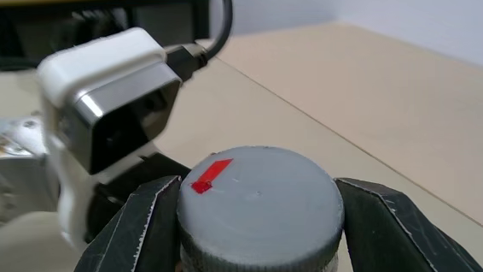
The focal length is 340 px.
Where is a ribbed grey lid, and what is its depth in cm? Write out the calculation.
Location: (261, 208)
Edge pixels: (177, 211), (342, 224)
Span in the image = sqrt((342 - 177)^2 + (224 - 211)^2) = 166 px
Real span: about 4.4 cm
Distance = focal length * real span / span in the image = 340 * 4.4 / 166 = 9.0 cm
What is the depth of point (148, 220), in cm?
7.2
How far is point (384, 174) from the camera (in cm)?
32.3
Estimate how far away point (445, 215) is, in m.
0.278
